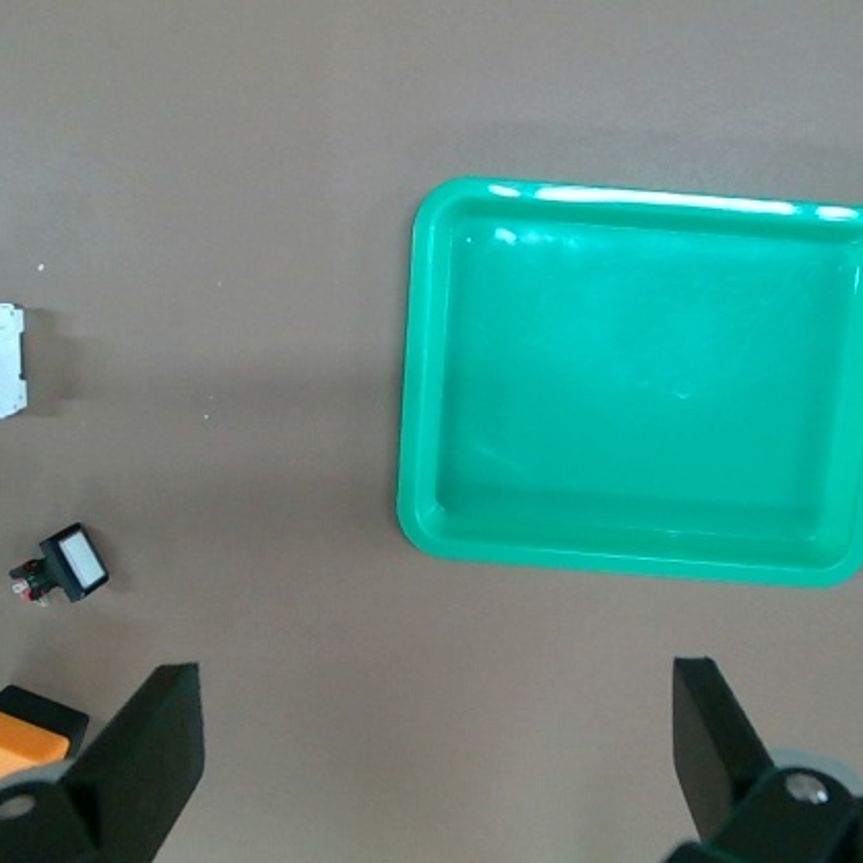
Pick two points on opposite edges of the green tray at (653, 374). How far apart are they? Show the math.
True span ~ 26.1 cm
Edge pixels: (639, 572), (667, 193)
Span in pixels = sqrt((667 - 639)**2 + (572 - 193)**2) = 380 px
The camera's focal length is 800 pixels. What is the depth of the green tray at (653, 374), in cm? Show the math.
Depth = focal length * true span / span in pixels = 800 * 26.1 / 380 = 54.9 cm
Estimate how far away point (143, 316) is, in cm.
57.5
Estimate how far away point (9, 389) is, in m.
0.564
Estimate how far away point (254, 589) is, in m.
0.602
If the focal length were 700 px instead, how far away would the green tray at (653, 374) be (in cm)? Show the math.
Depth = focal length * true span / span in pixels = 700 * 26.1 / 380 = 48.1 cm
